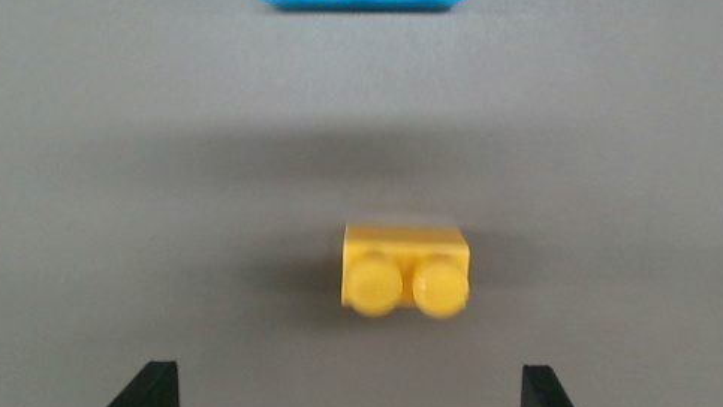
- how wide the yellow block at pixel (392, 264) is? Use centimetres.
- 4.0 cm, roughly.
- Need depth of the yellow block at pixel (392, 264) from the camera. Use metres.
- 0.278 m, roughly.
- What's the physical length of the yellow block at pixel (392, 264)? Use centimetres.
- It's about 6.0 cm long.
